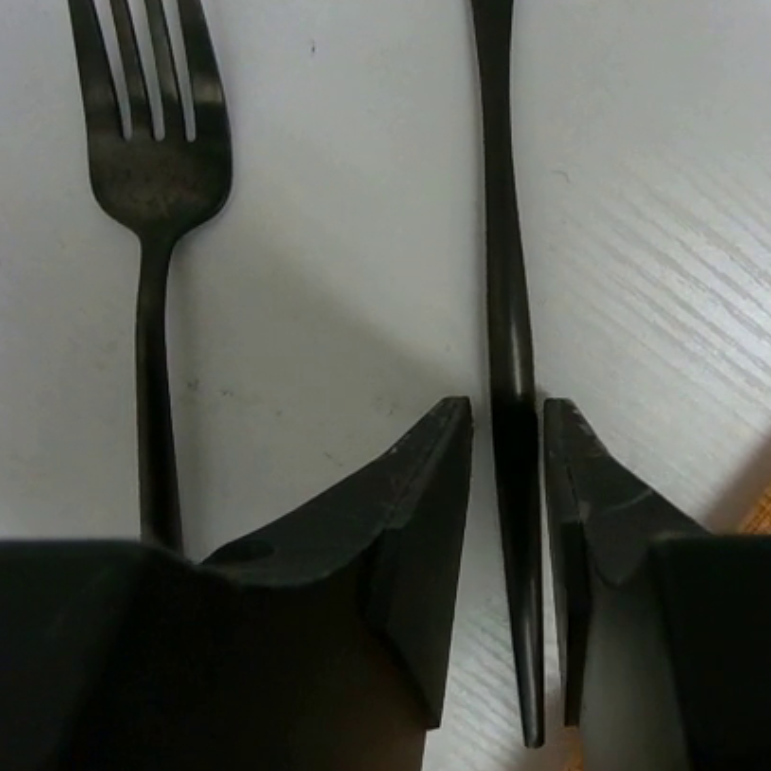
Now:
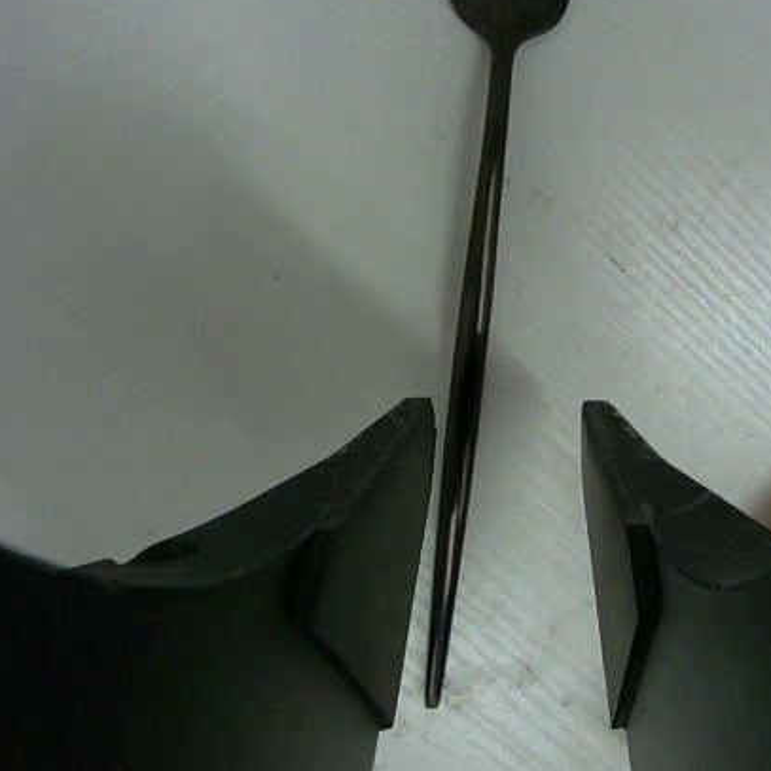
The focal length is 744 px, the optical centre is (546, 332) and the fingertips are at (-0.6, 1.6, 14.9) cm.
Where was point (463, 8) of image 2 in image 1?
[110, 208]
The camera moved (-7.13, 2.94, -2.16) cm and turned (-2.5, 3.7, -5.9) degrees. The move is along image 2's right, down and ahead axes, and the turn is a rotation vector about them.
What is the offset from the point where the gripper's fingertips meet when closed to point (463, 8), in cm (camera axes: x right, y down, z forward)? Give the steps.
Match in image 1: (110, 208)
Lens distortion: small
With the camera's turn undone = (110, 208) rotated by (2.5, -3.7, 5.9) degrees = (56, 119)
Parallax in x = 56 - 463 = -407 px
Pixels from centre = 56 - 546 = -490 px
Depth = (focal length × move right - pixels from centre × move ahead) / parallax = (744 × (-7.13) - (-490) × (-2.16)) / (-407) = (-5304.72 - 1058.4) / (-407) = -6363.12 / (-407) = 15.6 cm
Right of the camera = (x - centre x) × depth / focal length = (463 - 546) × 15.6 / 744 = -1.7 cm
Down from the camera = (y - centre y) × depth / focal length = (8 - 332) × 15.6 / 744 = -6.8 cm
Offset = (right, down, depth) - fingertips = (-1.7, -6.8, 15.6) - (-0.6, 1.6, 14.9) = (-1.1, -8.4, 0.7) cm
Is that point where the fingertips would close? no
